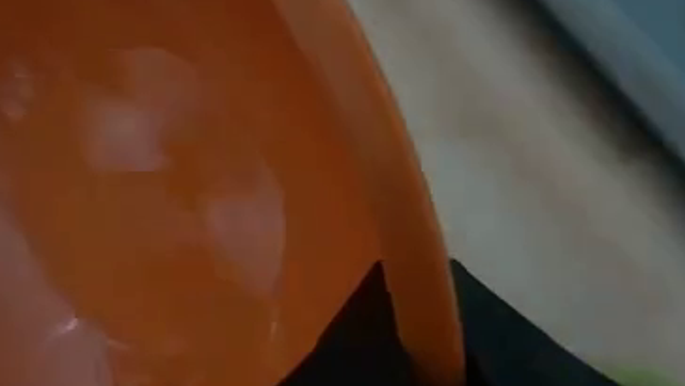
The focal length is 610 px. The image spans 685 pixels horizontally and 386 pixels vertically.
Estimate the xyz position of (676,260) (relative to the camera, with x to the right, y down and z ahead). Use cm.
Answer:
(18.1, 3.7, 32.8)

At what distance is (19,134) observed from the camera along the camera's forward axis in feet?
0.497

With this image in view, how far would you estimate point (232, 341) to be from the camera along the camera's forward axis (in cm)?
14.4

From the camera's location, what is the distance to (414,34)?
0.397m

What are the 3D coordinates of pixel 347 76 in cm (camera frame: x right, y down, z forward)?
(0.1, -1.3, 7.0)

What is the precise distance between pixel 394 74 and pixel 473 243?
0.120 metres

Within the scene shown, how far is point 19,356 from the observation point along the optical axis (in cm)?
15.6

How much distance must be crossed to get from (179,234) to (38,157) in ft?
0.137

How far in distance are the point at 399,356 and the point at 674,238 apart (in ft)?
1.031

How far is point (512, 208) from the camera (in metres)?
0.350

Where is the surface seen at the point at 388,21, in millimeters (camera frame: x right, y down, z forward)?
(31, -114, 403)

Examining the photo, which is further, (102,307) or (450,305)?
(102,307)

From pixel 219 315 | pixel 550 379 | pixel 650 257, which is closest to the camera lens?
pixel 550 379

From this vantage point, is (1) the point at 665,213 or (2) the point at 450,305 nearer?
(2) the point at 450,305

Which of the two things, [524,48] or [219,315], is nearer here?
[219,315]

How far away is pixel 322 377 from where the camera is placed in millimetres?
65

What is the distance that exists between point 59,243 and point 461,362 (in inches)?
4.74

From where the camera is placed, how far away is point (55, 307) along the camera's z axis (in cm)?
15.8

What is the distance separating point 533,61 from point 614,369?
7.34 inches

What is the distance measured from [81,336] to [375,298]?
10.2 cm

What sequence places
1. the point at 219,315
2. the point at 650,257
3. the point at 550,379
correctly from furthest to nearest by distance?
the point at 650,257 → the point at 219,315 → the point at 550,379

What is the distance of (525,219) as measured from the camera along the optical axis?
1.139ft

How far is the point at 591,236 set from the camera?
0.339 meters
